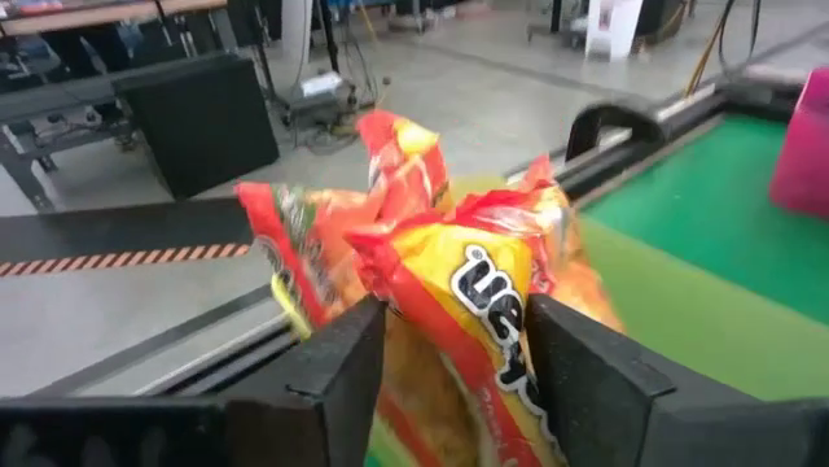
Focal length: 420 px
how much distance between gripper fingers and the flat noodle packet at <486, 311>
Tell me briefly. My estimate: 1.7 centimeters.
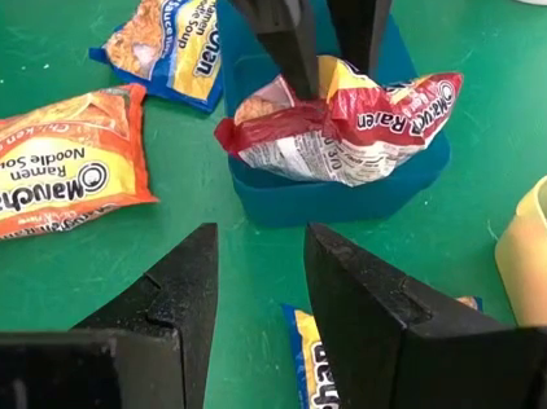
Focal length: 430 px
how much distance between gripper fingers and the blue bin at <337, 196>
Tell me briefly. My estimate: 15.7 centimeters.
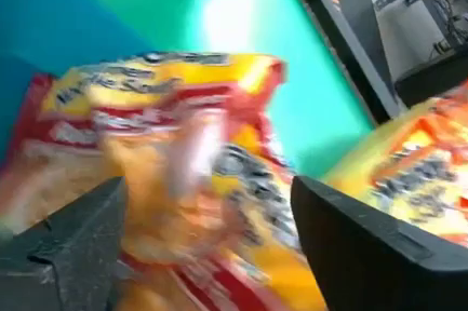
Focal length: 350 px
how much distance between gripper fingers and the red-and-yellow noodle packet at <165, 174>
Tell me briefly. My estimate: 2.0 centimeters.
